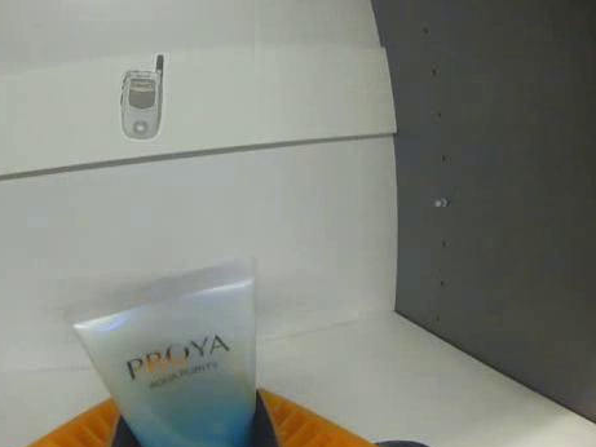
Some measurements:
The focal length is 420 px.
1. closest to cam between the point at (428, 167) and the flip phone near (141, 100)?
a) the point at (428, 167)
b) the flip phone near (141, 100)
b
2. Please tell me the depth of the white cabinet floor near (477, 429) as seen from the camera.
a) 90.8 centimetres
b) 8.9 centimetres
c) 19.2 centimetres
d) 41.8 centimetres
c
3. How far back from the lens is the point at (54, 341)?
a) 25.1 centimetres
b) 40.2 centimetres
a
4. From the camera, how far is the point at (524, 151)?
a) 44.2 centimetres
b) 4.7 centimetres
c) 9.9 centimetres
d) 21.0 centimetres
d
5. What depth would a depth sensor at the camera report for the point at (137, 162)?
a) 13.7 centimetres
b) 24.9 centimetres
b
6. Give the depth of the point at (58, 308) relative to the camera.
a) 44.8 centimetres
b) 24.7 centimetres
b
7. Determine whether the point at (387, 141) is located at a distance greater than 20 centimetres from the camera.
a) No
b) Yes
b
